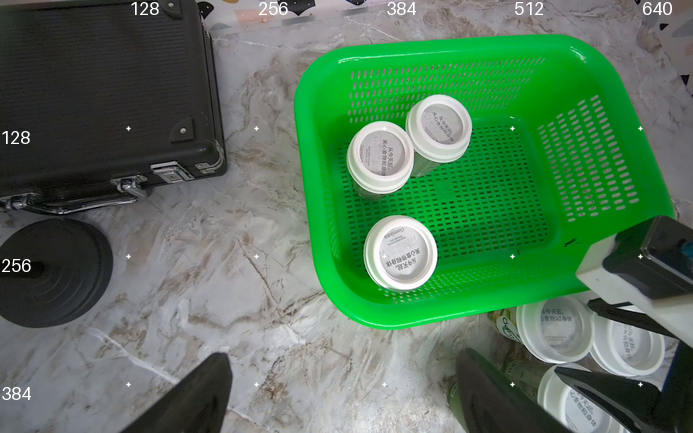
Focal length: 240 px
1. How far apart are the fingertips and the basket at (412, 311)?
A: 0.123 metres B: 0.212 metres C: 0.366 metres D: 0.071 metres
A
